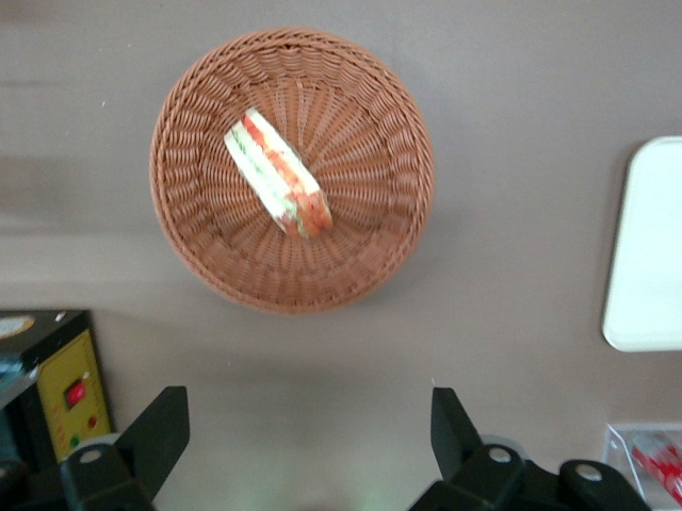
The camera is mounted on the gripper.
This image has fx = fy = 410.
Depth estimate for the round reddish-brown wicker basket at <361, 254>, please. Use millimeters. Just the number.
484
